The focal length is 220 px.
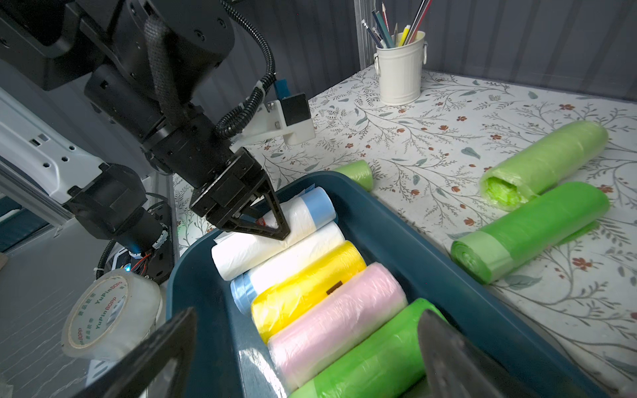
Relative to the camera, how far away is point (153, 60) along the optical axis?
127 mm

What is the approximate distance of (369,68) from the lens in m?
0.710

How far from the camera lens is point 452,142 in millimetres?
381

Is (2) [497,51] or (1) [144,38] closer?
(1) [144,38]

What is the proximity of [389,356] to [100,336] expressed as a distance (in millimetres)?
317

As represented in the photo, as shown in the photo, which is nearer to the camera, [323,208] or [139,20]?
[139,20]

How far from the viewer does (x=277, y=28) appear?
2.078 feet

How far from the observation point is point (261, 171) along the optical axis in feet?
0.686

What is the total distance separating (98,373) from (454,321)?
41.1 centimetres

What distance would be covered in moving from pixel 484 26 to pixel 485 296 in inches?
22.46

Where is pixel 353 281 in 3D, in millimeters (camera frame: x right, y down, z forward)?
(44, 78, 218)

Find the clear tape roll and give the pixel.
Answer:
(103, 311)

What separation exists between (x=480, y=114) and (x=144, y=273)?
0.639 m

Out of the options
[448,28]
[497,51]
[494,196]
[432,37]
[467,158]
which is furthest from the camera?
[432,37]

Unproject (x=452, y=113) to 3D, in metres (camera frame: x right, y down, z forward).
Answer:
(0.282, -0.149, 0.436)

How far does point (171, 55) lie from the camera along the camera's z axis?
0.422 ft

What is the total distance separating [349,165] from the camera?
0.343 metres

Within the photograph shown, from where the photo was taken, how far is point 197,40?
0.131 meters
